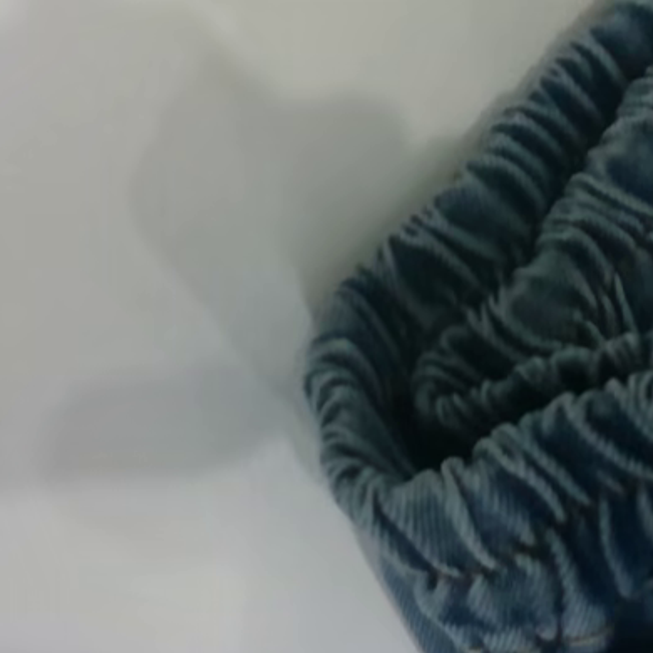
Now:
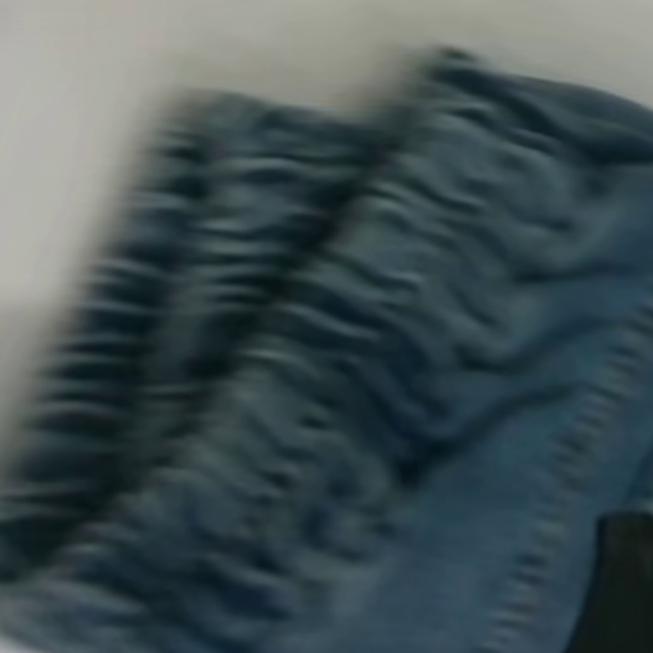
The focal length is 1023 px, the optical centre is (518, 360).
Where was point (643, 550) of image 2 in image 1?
on the gripper
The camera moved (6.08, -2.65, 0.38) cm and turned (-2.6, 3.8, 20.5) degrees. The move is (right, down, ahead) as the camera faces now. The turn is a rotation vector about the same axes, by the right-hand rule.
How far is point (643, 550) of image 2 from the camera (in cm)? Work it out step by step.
Same point in image 1: it moves with the camera, so can't triangulate
Depth by eye ≈ 11.4 cm
